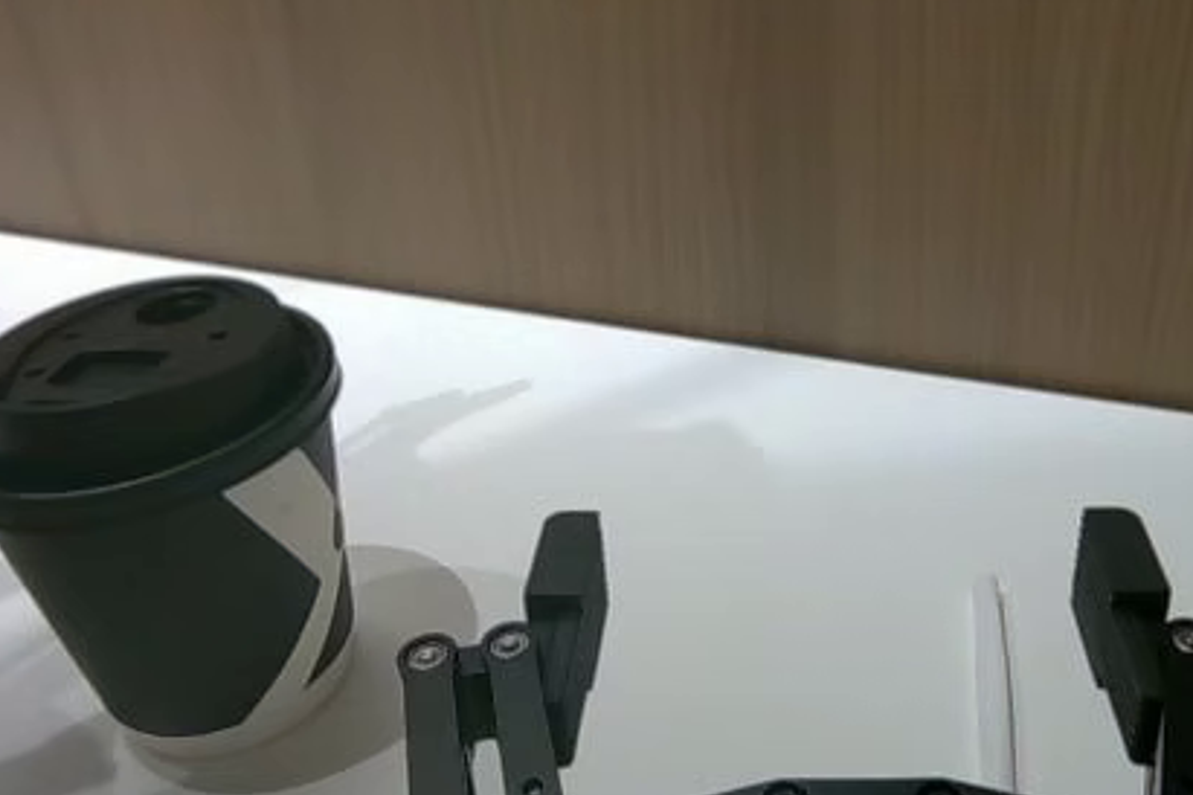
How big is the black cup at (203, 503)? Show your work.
Physical size ≈ 12.1 cm
Opposite edges: (51, 311), (341, 678)
Size in pixels = sqrt((341 - 51)^2 + (678 - 311)^2) = 468 px
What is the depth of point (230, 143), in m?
0.523
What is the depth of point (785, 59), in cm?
41.9
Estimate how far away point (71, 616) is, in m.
0.262
